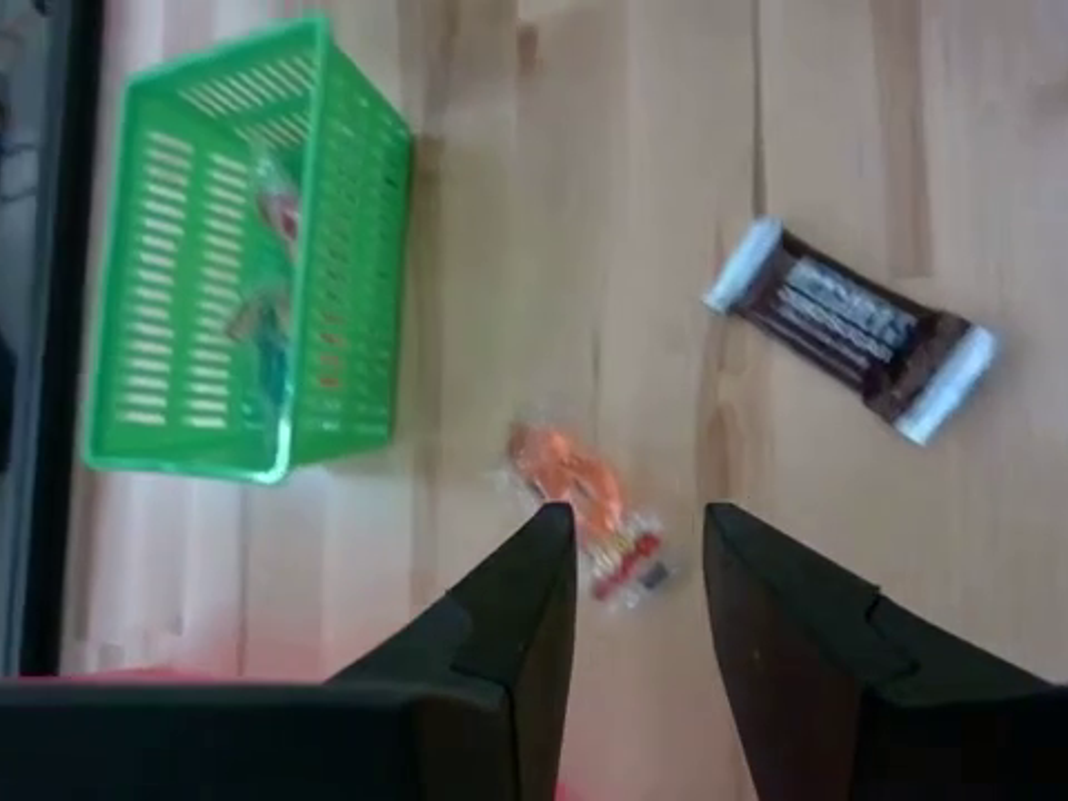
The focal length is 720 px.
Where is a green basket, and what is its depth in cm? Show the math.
Pixel: (216, 248)
Edges: (108, 238), (403, 259)
Size in the image = √((403 − 108)² + (259 − 238)²) = 296 px
True size ≈ 11.6 cm
Depth = focal length × true size / size in the image = 720 × 11.6 / 296 = 28.2 cm
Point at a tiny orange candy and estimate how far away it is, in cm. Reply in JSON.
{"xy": [590, 495], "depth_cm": 22.8}
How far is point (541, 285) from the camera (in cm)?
24.6
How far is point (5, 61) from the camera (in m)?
2.301
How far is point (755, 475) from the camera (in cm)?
20.6
